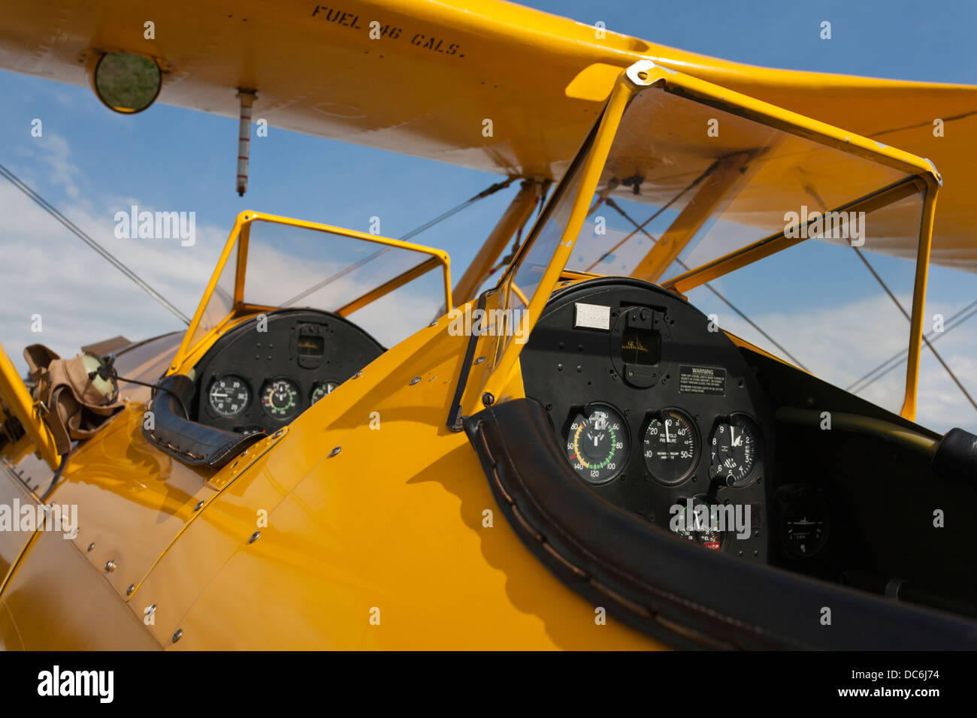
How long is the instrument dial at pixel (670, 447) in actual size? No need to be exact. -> 8 cm.
